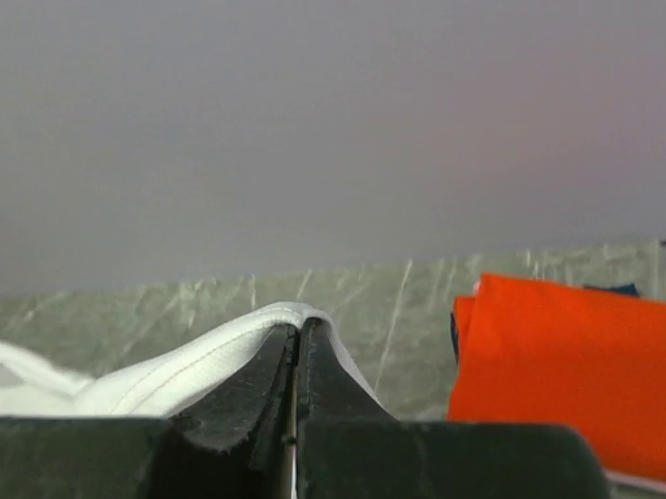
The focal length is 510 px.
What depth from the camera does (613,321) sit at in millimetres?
531

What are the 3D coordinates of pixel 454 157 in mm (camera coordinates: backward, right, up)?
(-604, 141, 106)

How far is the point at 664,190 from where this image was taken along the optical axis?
2.049ft

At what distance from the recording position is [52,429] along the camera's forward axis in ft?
0.109

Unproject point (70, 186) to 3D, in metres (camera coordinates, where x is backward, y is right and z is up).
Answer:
(-0.671, -0.349, 0.084)

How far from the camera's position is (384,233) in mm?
713

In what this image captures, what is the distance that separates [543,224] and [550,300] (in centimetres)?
15.8

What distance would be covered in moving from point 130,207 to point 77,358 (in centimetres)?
26.4

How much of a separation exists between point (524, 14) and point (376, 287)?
1.283ft

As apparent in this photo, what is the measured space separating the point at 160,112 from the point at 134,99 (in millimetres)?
30

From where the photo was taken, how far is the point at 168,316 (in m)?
0.780

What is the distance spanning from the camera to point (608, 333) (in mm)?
524

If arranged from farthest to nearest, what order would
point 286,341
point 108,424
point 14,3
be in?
point 14,3
point 286,341
point 108,424

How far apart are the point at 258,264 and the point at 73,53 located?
1.236 feet

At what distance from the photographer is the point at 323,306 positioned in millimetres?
733

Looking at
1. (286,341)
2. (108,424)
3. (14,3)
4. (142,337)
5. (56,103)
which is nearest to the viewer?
(108,424)

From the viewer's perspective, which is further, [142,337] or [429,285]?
[142,337]

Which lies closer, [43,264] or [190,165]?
[190,165]

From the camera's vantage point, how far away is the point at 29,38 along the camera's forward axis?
0.508 m

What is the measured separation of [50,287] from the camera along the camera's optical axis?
86.6 centimetres

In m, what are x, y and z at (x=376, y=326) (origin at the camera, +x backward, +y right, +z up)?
(-0.695, 0.059, -0.105)

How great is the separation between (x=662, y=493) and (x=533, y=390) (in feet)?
0.570

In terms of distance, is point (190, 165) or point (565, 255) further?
point (565, 255)
